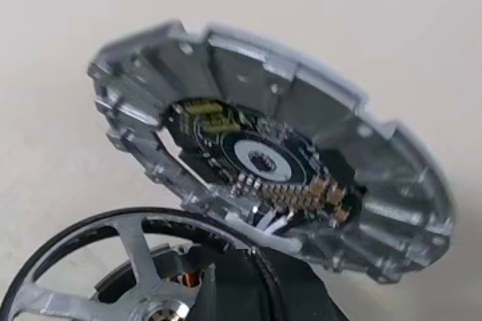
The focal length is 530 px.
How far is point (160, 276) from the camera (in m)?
0.120
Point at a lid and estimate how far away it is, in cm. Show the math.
Pixel: (267, 145)
Opposite edges: (93, 62), (451, 228)
Size in the image = √((451 − 93)² + (228 − 62)²) = 395 px
Real size ≈ 7.9 cm
Distance = focal length × real size ÷ size in the image = 530 × 7.9 ÷ 395 = 10.6 cm
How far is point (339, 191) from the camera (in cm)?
11.5
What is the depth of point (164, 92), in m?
0.112
